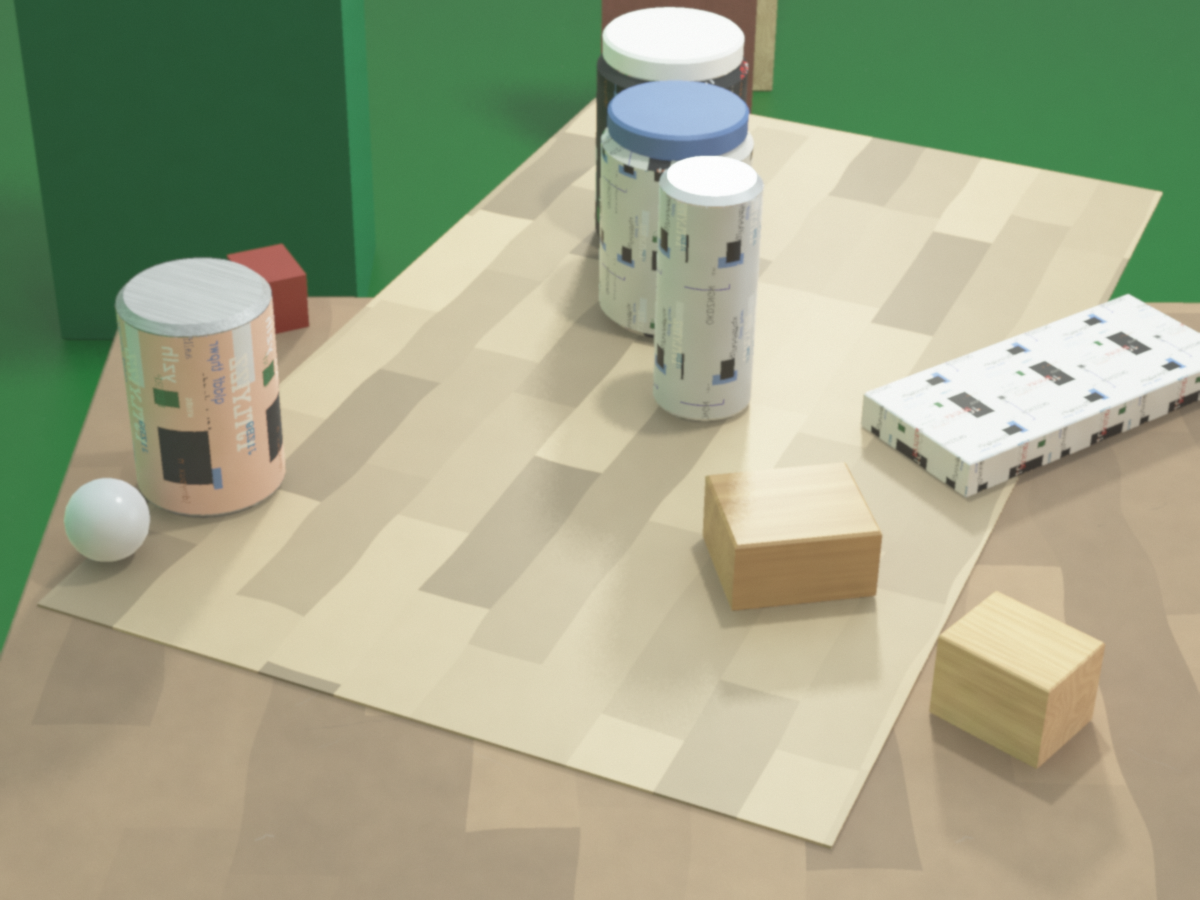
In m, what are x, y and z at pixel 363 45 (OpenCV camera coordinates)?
(-0.314, -0.538, 2.862)

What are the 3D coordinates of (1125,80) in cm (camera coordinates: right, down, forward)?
(88.0, -61.9, 360.5)

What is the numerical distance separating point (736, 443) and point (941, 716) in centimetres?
23.4

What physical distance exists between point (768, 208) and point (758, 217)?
0.895 ft

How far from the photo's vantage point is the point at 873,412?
113.3 centimetres

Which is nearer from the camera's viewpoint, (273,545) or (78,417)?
(273,545)

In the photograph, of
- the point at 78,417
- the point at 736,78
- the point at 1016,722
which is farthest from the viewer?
the point at 78,417

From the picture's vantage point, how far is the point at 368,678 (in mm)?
963

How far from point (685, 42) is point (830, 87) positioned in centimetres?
237.1

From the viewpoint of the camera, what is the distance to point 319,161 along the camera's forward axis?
2695 mm

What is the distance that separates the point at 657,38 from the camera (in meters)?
1.251

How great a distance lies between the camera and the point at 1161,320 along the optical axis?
1204mm

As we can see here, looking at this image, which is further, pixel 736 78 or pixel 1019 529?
pixel 736 78

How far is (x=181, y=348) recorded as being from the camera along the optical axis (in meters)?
1.010

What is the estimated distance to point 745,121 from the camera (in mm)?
1172

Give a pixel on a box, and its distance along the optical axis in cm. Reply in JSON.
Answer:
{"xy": [1039, 394], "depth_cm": 113.5}

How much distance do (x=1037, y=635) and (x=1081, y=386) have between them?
0.252 meters

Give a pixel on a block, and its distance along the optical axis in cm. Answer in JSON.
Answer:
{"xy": [1016, 678], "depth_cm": 90.6}

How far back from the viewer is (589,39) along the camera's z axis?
3726 millimetres
